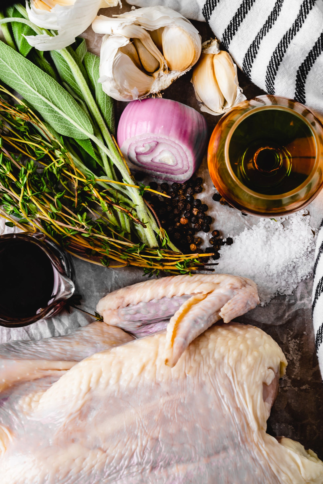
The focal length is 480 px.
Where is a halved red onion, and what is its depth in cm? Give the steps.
Pixel: (162, 138)
Edge pixels: (121, 118), (201, 158)
Span in pixels = √((201 - 121)² + (158 - 118)²) = 89 px
Real span ≈ 5.1 cm
Distance = focal length × real span / span in pixels = 480 × 5.1 / 89 = 27.5 cm
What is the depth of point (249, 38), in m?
0.265
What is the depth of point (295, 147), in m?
0.249
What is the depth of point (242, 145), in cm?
24.9
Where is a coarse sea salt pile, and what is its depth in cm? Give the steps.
Pixel: (272, 254)
Edge pixels: (217, 272), (314, 238)
Span in pixels = √((314 - 217)² + (272 - 238)²) = 103 px
Real span ≈ 6.1 cm
Distance = focal length × real span / span in pixels = 480 × 6.1 / 103 = 28.4 cm
